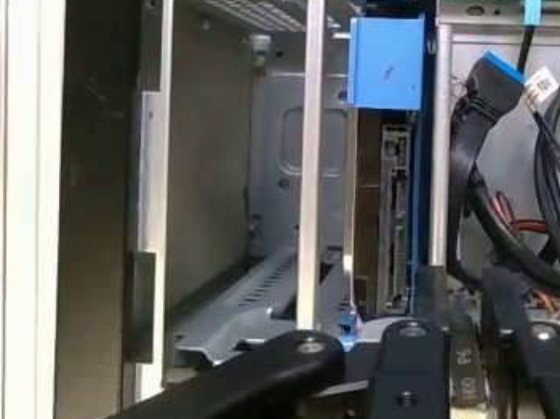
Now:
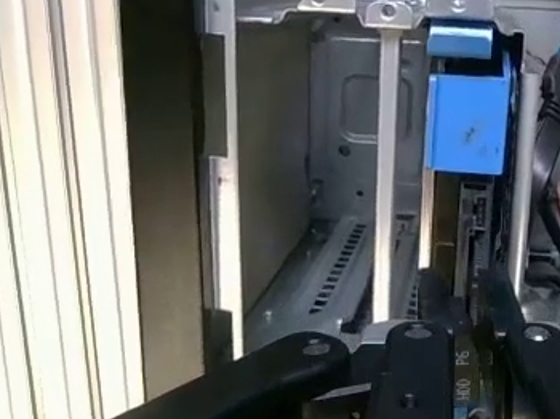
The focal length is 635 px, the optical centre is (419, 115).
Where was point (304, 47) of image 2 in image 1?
[247, 75]
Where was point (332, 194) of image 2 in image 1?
[270, 229]
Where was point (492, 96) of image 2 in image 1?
[408, 34]
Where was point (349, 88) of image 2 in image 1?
[289, 122]
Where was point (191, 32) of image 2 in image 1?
out of view
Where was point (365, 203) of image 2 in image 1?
hidden
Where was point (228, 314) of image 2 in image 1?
[151, 256]
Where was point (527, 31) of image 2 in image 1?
[456, 62]
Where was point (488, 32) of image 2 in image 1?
out of view
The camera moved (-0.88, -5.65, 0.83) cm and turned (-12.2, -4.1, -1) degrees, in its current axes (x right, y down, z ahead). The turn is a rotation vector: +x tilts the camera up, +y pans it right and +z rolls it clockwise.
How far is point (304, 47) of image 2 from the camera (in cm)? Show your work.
Match in image 1: (247, 75)
Lens distortion: small
With the camera's turn undone = (247, 75) rotated by (12.2, 4.1, 1) degrees = (292, -66)
Parallax in y = -66 - 47 = -113 px
Pixels from centre = -66 - 115 = -181 px
Depth = (focal length * move down - pixels from centre * move ahead) / parallax = (635 * (-5.65) - (-181) * 0.83) / (-113) = (-3587.75 - (-150.23)) / (-113) = -3437.52 / (-113) = 30.4 cm
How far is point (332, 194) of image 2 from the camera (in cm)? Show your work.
Match in image 1: (270, 229)
Lens distortion: small
With the camera's turn undone = (270, 229) rotated by (12.2, 4.1, 1) degrees = (318, 90)
Parallax in y = 90 - 194 = -104 px
Pixels from centre = 90 - 115 = -25 px
Depth = (focal length * move down - pixels from centre * move ahead) / parallax = (635 * (-5.65) - (-25) * 0.83) / (-104) = (-3587.75 - (-20.75)) / (-104) = -3567 / (-104) = 34.3 cm
